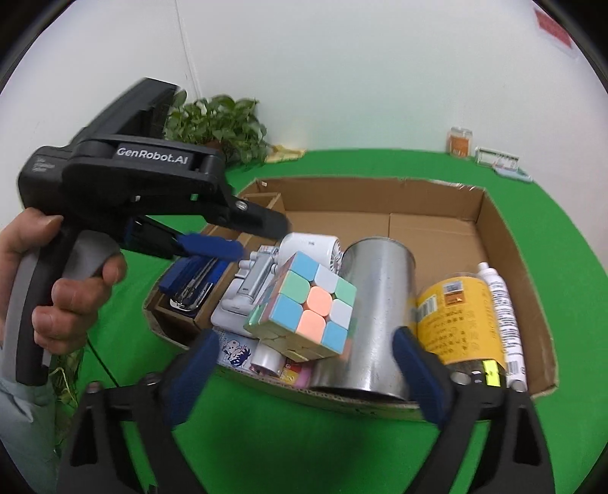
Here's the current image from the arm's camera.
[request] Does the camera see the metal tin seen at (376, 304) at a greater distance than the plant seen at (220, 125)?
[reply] No.
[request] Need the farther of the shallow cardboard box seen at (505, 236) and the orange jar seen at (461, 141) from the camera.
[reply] The orange jar.
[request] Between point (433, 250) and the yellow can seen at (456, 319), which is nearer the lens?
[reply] The yellow can seen at (456, 319).
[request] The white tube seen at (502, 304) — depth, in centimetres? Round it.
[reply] Around 18 cm.
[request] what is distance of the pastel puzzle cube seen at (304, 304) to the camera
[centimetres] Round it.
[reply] Around 16 cm.
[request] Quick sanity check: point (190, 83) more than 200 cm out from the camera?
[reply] No.
